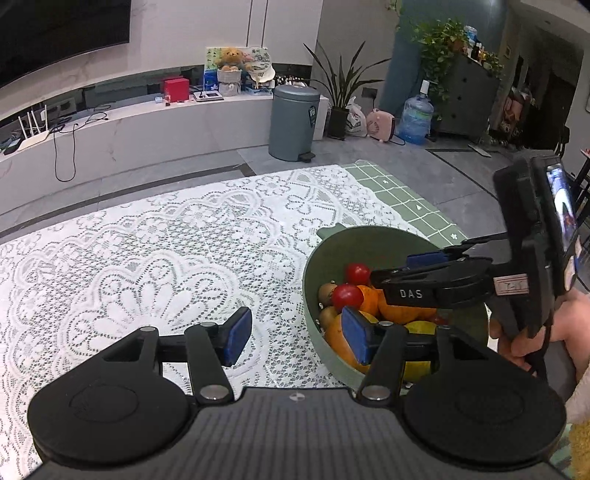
> How far would I have to move to get from the worktop at pixel <147, 259> to pixel <205, 105> in a straight line? (Unit: m)
1.240
> Tell me the distance from the viewpoint to pixel <89, 195>. (Unit: m)
1.095
> Let me know the depth of the worktop at pixel <147, 259>. (Unit: m)
0.337
> how far away is pixel <431, 223> from pixel <89, 195>
(Unit: m)
1.453
> Camera-to-pixel <431, 223> range? (Unit: m)
0.485
> Find which of pixel <205, 105> and pixel <359, 98> lies farther from the camera.
pixel <359, 98>
